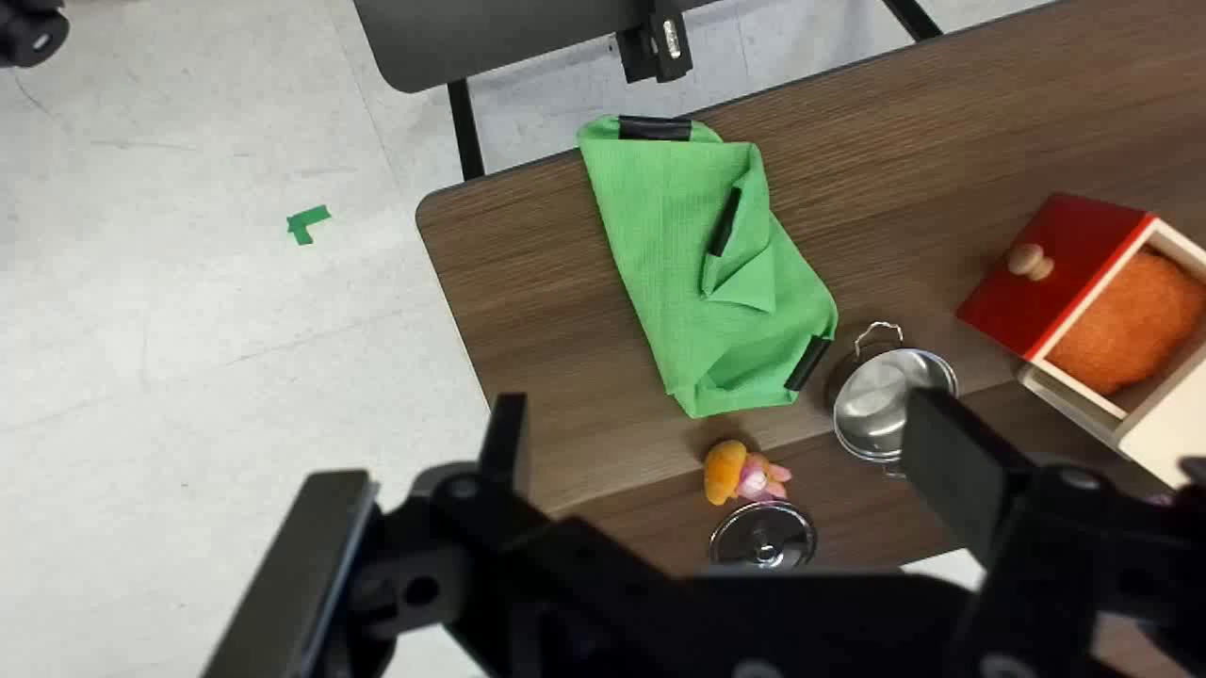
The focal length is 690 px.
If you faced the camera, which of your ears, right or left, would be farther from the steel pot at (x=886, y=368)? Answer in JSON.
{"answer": "right"}
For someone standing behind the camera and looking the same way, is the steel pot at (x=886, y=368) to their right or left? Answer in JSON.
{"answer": "right"}
